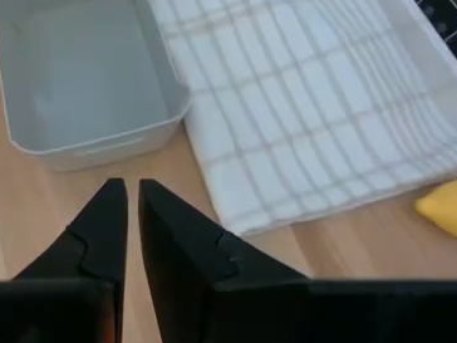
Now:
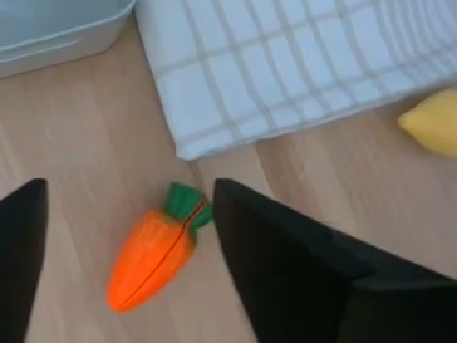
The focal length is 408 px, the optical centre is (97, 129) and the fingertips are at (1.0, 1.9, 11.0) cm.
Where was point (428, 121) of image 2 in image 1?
[441, 204]
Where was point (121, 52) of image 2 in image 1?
[172, 151]
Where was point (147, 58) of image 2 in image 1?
[194, 155]
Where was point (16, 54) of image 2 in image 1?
[97, 148]
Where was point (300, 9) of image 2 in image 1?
[317, 117]
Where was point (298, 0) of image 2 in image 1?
[314, 110]
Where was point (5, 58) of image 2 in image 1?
[88, 151]
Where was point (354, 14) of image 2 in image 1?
[363, 120]
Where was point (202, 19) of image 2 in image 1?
[238, 124]
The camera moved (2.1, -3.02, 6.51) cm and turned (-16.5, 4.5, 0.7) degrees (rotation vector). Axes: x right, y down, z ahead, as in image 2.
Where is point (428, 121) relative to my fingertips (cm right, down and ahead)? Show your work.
Same point in image 1: (441, 204)
Lens distortion: small
Without the rotation = (441, 204) rotated by (16.5, -4.5, -0.7) degrees = (387, 81)
Shift in x = 387 - 428 = -41 px
Pixels from centre = 387 - 97 = 290 px
Depth = (focal length · move right - pixels from centre · move ahead) / shift = (408 · 2.1 - 290 · 6.51) / (-41) = (856.8 - 1887.9) / (-41) = -1031.1 / (-41) = 25.1 cm
Right of the camera ≈ 20.7 cm
Down from the camera ≈ -0.5 cm
From the fingertips = (right, down, depth) - fingertips = (20.7, -0.5, 25.1) - (1.0, 1.9, 11.0) = (19.7, -2.4, 14.1) cm
Between the fingers? no
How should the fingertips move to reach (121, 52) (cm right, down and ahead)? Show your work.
Same point in image 1: (172, 151)
Lens distortion: small
Without the rotation = (172, 151) rotated by (16.5, -4.5, -0.7) degrees = (140, 31)
Shift in y = 31 - 52 = -21 px
Pixels from centre = 31 - 129 = -98 px
Depth = (focal length · move down - pixels from centre · move ahead) / shift = (408 · (-3.02) - (-98) · 6.51) / (-21) = (-1232.16 - (-637.98)) / (-21) = -594.18 / (-21) = 28.3 cm
Right of the camera = (x - centre x) · depth / focal length = (121 - 97) · 28.3 / 408 = 1.7 cm
Down from the camera = (y - centre y) · depth / focal length = (52 - 129) · 28.3 / 408 = -5.3 cm
From the fingertips = (right, down, depth) - fingertips = (1.7, -5.3, 28.3) - (1.0, 1.9, 11.0) = (0.7, -7.2, 17.3) cm
Between the fingers? no
